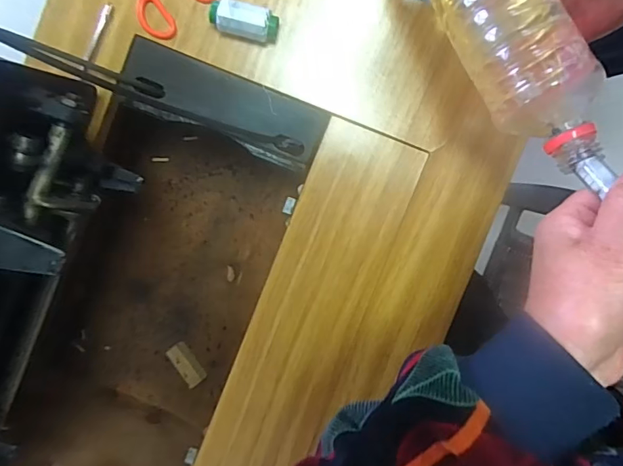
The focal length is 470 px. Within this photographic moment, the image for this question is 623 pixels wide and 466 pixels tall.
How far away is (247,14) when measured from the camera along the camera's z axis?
362 mm

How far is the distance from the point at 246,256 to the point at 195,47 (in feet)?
0.989

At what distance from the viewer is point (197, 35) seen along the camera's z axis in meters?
0.388

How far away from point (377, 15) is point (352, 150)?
119mm

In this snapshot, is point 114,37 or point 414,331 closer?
point 114,37

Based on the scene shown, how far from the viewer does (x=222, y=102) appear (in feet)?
1.299

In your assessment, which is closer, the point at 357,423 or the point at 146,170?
the point at 357,423

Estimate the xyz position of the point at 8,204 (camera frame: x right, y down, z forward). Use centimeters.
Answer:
(-17.7, -1.9, 28.9)

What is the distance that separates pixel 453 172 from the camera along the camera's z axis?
40.7 centimetres

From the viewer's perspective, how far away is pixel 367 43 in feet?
1.285

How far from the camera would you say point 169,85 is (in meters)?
0.397

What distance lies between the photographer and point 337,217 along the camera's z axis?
0.417 metres

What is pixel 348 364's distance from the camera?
1.435ft

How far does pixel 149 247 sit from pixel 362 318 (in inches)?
13.12

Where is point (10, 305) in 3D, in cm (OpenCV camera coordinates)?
(-20.3, 4.7, 34.3)

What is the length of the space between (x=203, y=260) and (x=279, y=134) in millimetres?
270

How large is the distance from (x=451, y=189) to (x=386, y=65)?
124mm

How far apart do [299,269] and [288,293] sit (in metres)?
0.024

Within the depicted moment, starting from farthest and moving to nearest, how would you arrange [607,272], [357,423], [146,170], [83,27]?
[146,170] > [83,27] > [357,423] > [607,272]

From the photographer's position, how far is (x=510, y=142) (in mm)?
393

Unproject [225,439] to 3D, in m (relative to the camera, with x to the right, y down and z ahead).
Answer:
(-0.075, 0.182, 0.453)

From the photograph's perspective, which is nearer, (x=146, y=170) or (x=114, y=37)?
(x=114, y=37)

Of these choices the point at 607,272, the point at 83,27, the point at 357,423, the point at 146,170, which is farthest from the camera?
the point at 146,170
